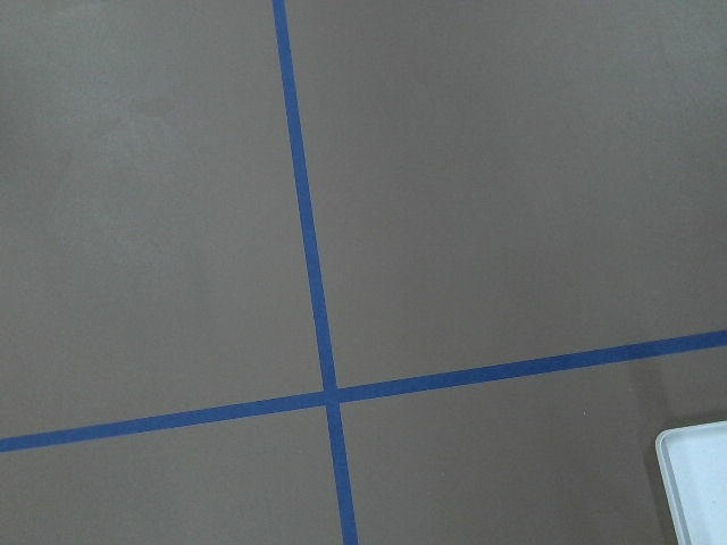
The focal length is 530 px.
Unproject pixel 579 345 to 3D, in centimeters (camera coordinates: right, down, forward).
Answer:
(14.7, 4.8, 36.0)

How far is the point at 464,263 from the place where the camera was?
38.0 cm

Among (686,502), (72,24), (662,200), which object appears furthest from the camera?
(72,24)

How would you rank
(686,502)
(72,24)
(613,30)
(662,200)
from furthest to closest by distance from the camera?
(72,24) → (613,30) → (662,200) → (686,502)

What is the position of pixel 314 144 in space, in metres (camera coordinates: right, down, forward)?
(-0.039, -0.102, 0.412)

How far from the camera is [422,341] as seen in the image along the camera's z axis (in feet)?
1.230

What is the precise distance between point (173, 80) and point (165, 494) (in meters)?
0.327

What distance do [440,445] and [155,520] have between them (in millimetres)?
212

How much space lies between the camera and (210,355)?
15.54 inches

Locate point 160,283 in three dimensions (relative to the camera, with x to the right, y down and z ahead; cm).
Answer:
(-15.8, 0.6, 41.0)

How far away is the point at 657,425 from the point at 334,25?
0.379 meters

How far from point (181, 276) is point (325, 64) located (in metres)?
0.203

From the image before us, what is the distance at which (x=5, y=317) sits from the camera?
424 mm

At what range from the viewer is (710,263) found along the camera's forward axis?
0.357 meters

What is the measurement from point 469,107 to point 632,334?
0.200 meters

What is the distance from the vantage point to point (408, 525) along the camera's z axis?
356mm

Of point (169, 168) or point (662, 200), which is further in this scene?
point (169, 168)

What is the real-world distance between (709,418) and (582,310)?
4.07 inches

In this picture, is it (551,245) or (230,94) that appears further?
(230,94)

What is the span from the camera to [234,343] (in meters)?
0.394

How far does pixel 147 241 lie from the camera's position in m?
0.418

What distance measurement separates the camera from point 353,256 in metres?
0.392

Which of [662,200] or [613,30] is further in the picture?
[613,30]
